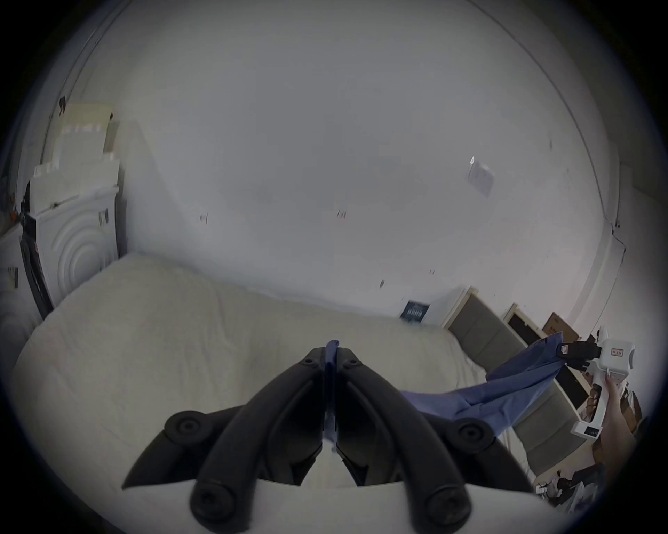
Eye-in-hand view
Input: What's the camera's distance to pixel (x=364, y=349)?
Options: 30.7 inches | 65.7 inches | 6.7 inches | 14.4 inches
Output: 30.7 inches
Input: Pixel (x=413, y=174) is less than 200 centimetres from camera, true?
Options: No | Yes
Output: Yes
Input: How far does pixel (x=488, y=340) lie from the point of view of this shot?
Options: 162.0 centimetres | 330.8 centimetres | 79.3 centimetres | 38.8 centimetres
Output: 79.3 centimetres
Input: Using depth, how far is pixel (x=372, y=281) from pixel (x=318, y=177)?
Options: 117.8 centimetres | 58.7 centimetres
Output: 58.7 centimetres
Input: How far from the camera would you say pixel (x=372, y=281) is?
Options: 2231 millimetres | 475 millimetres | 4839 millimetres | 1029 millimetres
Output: 1029 millimetres
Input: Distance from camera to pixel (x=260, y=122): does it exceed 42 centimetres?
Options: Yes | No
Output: Yes
